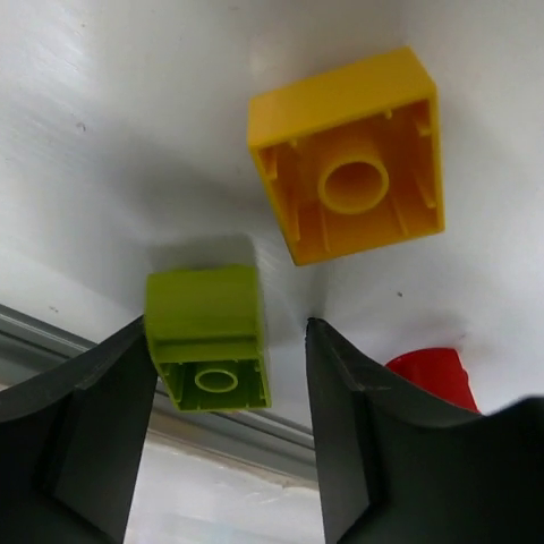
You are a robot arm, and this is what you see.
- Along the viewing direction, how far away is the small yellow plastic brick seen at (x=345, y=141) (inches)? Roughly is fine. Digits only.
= 3
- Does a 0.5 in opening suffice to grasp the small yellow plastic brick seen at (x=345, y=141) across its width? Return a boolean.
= False
